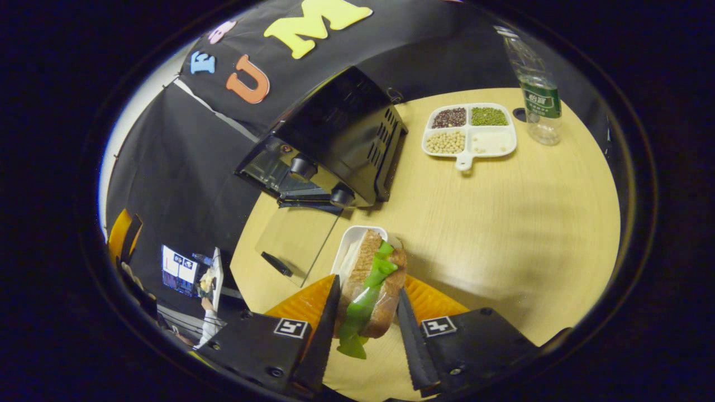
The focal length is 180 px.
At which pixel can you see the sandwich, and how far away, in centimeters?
(371, 284), 10.9 centimeters

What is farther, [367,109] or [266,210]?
[266,210]

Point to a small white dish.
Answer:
(352, 245)

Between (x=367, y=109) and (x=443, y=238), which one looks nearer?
(x=443, y=238)

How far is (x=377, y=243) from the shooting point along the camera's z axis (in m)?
0.137

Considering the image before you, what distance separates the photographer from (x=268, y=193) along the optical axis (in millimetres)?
443

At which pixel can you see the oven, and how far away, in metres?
(329,145), 0.198 metres

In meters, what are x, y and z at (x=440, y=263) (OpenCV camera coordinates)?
(0.096, 0.079, 0.187)

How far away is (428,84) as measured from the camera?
0.382 meters

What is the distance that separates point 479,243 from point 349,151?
0.204 m

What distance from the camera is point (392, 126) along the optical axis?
29.8 cm

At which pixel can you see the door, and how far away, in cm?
[296,239], 38.9 cm

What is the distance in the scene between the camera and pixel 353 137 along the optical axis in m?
0.225

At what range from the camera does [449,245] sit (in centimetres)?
19.2

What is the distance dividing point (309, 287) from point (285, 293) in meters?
0.300

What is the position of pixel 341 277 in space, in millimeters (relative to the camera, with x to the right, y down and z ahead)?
(-15, 67, 136)

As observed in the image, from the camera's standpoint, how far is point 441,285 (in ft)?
0.562

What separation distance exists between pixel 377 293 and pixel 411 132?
0.350 meters

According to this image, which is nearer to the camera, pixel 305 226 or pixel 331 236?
pixel 331 236

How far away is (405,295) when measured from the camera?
10.0 centimetres

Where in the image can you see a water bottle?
(533,95)

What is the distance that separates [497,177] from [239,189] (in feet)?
4.306
